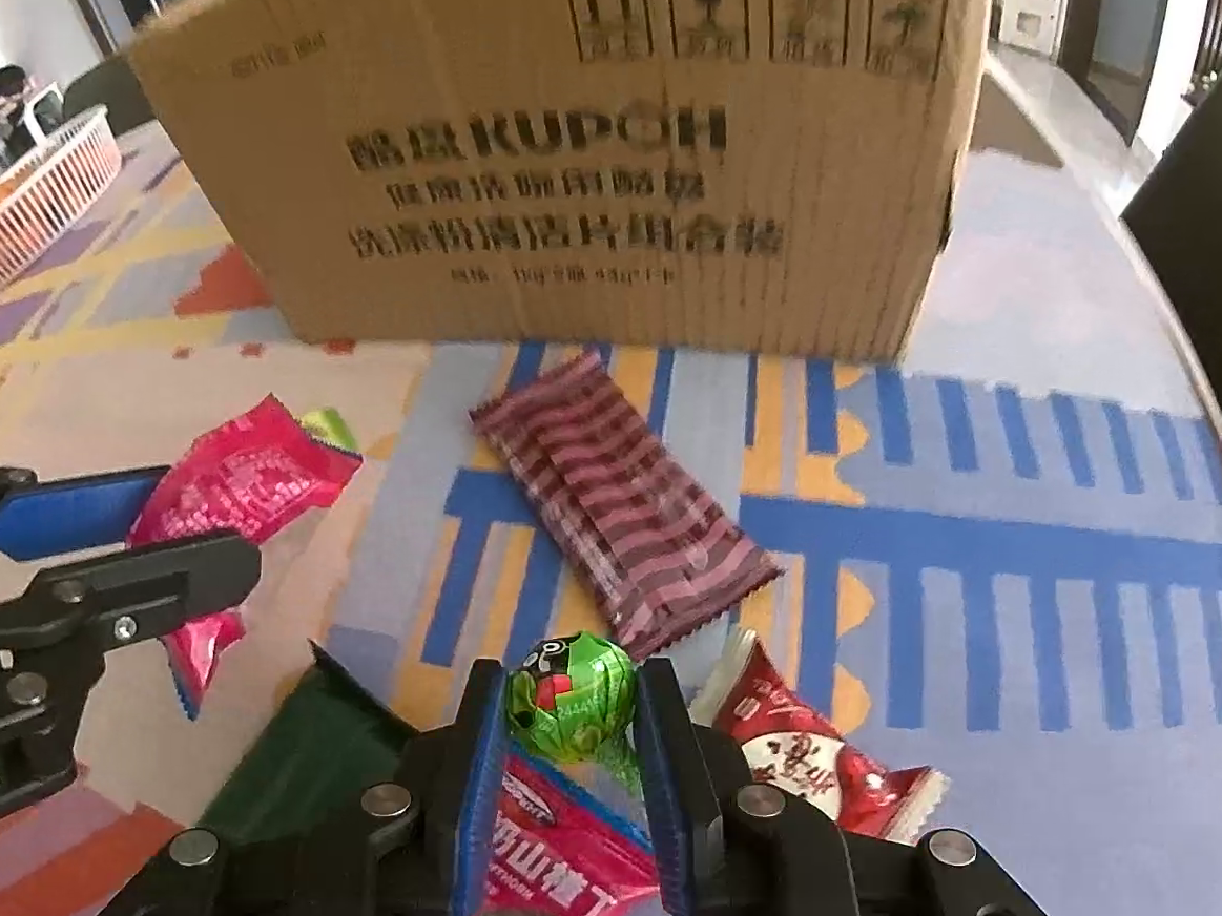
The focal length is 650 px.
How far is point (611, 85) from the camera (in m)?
0.128
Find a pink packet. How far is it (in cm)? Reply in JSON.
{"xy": [260, 470], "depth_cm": 13.3}
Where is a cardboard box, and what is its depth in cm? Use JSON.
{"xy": [668, 100], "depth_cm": 12.9}
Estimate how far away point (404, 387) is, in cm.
22.6
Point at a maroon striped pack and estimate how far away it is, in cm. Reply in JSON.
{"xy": [663, 560], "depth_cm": 16.7}
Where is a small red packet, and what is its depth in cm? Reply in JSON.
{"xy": [791, 750], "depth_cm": 12.5}
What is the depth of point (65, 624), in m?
0.083
